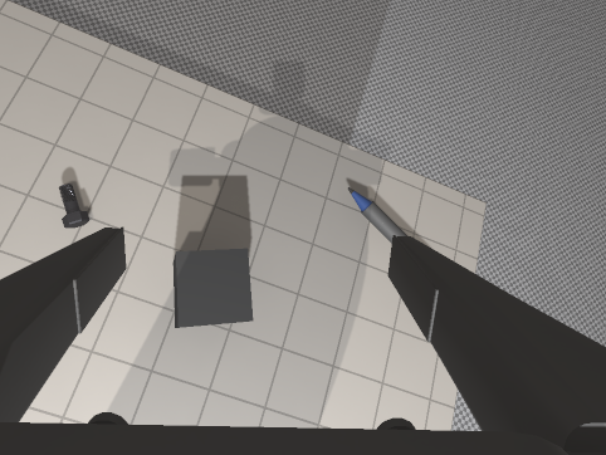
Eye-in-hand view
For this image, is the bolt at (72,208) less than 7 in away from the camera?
no
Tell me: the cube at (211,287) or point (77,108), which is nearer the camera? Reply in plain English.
Weighing the cube at (211,287) against point (77,108) for camera distance, the nearer is the cube at (211,287).
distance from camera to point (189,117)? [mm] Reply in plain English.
Along the camera's viewing axis, point (189,117) is 363 mm out.
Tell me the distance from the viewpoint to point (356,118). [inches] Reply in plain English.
Point (356,118) lies at roughly 57.9 in from the camera.
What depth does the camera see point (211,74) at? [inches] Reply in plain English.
From the lens, point (211,74) is about 52.7 in away.
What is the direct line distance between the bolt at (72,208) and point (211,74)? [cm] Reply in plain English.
The actual distance between the bolt at (72,208) and point (211,74) is close to 114.0 cm.
